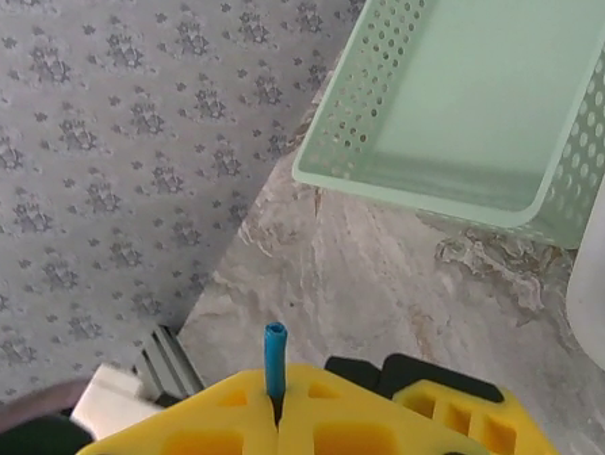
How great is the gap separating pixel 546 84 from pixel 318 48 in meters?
0.382

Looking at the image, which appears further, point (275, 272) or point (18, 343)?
point (18, 343)

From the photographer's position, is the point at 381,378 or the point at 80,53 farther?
the point at 80,53

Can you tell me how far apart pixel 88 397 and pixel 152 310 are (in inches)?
25.03

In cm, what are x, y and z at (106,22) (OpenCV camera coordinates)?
(-23.0, -24.0, 59.0)

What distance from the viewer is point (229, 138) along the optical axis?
722mm

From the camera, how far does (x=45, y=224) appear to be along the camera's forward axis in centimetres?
63.5

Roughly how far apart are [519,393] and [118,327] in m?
0.545

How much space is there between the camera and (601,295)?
25.4 cm

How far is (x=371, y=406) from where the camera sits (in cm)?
7.8

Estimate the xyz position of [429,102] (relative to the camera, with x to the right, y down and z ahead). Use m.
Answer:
(0.125, -0.124, 0.524)

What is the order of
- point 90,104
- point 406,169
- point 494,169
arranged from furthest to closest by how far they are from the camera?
point 90,104 → point 406,169 → point 494,169

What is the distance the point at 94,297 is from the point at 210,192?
0.210m

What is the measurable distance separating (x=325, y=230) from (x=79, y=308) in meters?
0.360

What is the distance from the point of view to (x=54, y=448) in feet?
0.596

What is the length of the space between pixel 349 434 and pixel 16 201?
641 millimetres

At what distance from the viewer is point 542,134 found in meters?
0.422

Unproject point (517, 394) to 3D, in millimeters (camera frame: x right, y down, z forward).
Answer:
(144, 112, 370)

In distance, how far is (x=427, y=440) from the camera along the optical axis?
69 millimetres

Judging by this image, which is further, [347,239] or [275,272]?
[275,272]

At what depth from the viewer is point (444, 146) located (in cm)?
49.1

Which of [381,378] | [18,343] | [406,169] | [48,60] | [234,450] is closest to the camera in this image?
[234,450]

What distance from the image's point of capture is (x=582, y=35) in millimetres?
425
